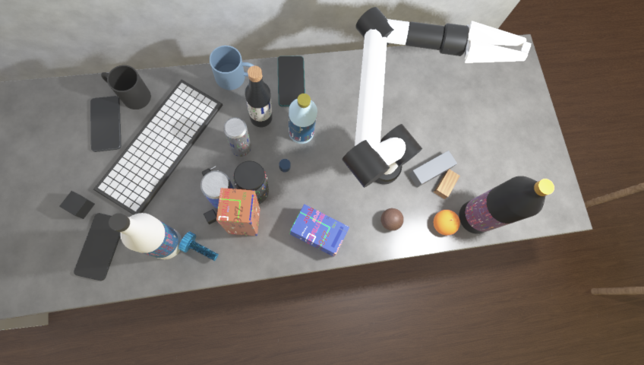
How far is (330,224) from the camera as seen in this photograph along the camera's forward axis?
3.260ft

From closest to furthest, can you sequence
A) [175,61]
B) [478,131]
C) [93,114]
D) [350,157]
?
[350,157] → [93,114] → [478,131] → [175,61]

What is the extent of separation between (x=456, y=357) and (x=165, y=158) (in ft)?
4.493

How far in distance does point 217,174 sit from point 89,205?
33.7cm

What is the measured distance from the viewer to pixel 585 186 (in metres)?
1.936

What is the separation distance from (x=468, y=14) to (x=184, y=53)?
90.7 cm

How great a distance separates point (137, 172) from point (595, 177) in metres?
1.963

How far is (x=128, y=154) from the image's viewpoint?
1043mm

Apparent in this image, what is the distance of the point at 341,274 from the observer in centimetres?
173.9

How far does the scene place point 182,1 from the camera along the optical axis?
108.8cm

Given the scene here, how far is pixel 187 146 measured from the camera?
1.065 meters

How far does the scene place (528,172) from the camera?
113.7cm

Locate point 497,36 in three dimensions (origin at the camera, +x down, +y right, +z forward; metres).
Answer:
(-0.326, 0.390, 0.932)

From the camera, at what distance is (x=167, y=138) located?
3.486 ft

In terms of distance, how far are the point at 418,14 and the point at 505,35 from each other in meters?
0.431

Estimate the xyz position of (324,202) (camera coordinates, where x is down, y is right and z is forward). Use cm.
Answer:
(5.1, 0.7, 106.9)

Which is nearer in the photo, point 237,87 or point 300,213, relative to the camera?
point 300,213

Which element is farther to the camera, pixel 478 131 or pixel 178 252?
pixel 478 131

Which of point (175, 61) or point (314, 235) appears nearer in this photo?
point (314, 235)

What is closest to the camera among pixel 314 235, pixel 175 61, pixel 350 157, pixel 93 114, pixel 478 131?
pixel 350 157

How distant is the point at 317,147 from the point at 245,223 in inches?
13.07

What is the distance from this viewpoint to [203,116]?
3.563 feet

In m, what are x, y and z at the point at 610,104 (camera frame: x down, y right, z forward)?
(-0.385, 1.428, 2.065)
